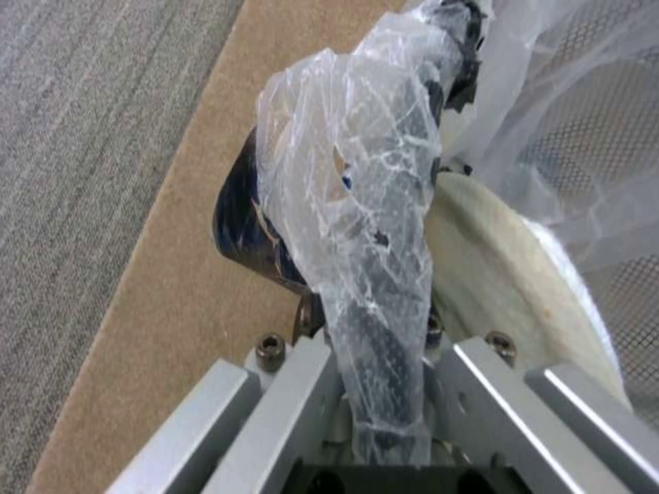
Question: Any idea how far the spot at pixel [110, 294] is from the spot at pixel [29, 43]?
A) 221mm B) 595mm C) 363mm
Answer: C) 363mm

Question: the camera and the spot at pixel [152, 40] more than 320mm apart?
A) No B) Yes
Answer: B) Yes

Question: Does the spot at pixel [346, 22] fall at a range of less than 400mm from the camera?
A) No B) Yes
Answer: A) No

